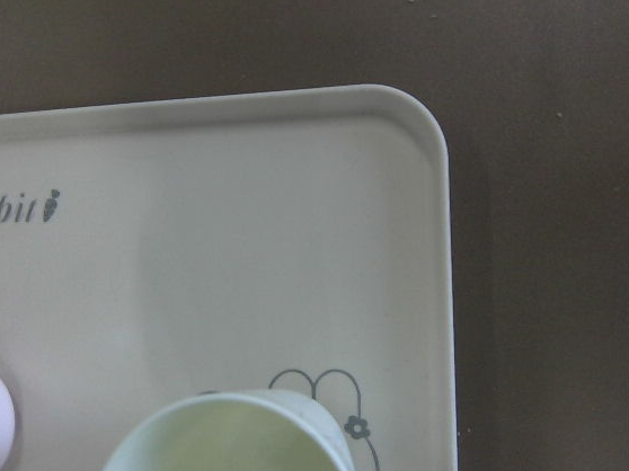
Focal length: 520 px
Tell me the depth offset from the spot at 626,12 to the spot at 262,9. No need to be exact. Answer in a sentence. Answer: From the viewpoint, the spot at 262,9 is farther than the spot at 626,12 by approximately 35 mm.
